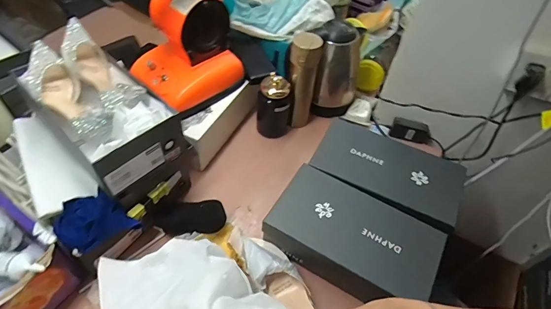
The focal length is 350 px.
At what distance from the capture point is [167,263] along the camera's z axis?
468mm

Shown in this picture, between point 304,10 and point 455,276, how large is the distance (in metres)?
0.978

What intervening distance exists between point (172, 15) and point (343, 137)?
1.372 feet

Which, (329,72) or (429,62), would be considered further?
(329,72)

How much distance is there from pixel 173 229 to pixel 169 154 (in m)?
0.157

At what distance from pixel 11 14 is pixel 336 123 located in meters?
2.434

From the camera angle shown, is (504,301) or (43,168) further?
(504,301)

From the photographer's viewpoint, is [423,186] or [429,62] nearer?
[423,186]

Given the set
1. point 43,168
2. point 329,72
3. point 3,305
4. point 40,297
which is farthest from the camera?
point 329,72

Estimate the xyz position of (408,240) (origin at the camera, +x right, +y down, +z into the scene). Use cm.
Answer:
(23.3, 15.1, 61.7)

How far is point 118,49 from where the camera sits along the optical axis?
1.024 m

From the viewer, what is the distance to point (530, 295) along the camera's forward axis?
3.300ft

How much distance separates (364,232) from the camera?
0.626 metres

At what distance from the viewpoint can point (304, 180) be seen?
0.687 m

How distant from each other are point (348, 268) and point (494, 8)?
1.750 ft

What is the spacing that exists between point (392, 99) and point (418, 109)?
7.0 cm

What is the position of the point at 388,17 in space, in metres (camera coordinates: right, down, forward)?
(0.312, -0.380, 0.975)

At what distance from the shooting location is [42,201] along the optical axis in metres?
0.619

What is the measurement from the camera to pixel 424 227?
64.0cm

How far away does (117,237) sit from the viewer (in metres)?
0.603

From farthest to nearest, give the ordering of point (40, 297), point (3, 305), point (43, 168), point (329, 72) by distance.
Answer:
point (329, 72) > point (43, 168) > point (40, 297) > point (3, 305)

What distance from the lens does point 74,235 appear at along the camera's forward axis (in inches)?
22.69

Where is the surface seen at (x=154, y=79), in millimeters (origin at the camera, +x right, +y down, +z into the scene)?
(-252, -155, 733)
